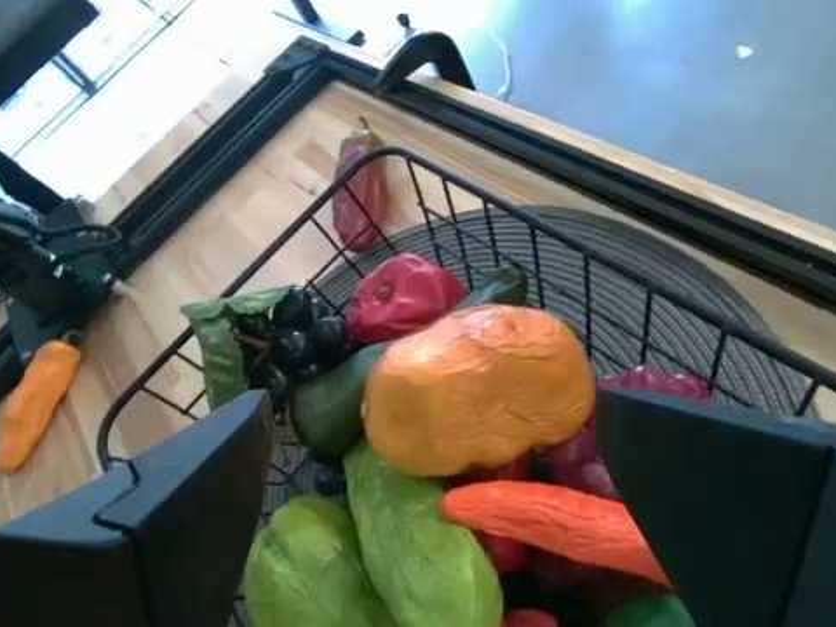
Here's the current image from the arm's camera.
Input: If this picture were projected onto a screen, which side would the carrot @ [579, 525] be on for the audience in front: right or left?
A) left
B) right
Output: B) right
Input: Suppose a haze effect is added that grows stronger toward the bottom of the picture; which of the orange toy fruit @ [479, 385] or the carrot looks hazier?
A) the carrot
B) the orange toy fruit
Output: A) the carrot
